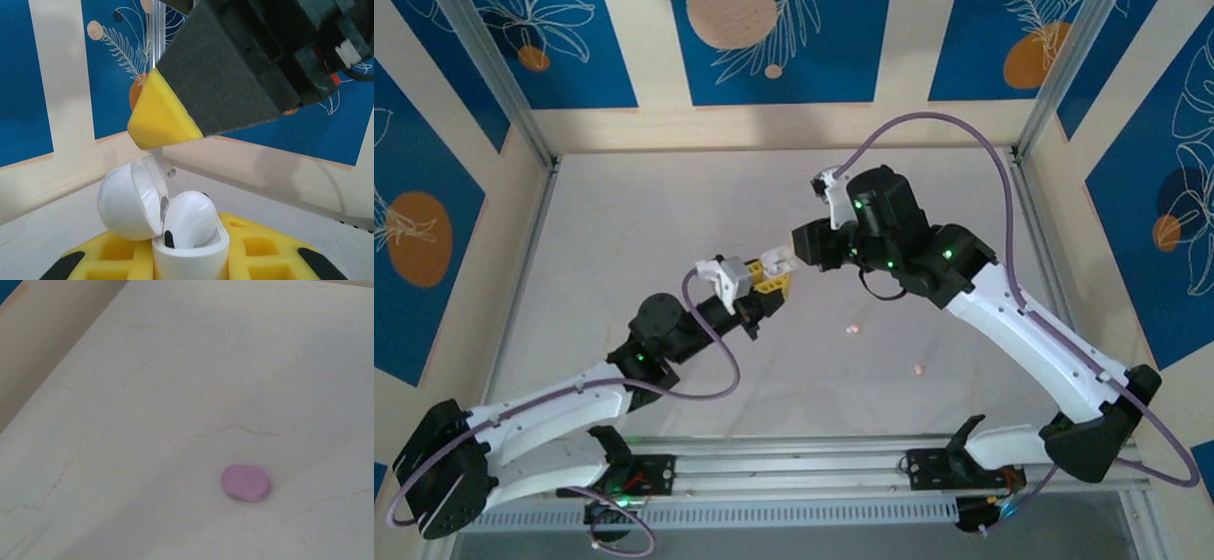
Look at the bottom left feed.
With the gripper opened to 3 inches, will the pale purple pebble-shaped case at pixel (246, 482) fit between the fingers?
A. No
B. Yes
B.

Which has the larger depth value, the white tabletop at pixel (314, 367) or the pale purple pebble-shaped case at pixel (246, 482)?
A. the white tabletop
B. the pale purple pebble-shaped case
A.

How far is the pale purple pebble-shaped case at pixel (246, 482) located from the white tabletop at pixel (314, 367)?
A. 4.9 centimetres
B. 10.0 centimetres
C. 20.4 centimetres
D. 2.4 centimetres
C.

